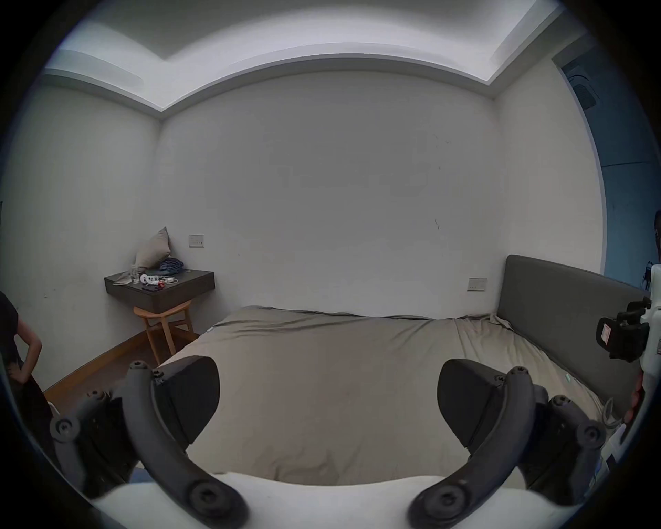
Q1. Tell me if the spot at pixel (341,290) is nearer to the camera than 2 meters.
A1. yes

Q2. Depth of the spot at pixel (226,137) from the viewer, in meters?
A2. 1.2 meters

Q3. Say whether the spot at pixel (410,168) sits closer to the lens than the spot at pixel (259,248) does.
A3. yes

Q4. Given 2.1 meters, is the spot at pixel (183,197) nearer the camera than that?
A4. yes

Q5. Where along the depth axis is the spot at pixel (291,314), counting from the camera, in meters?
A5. 1.3 meters

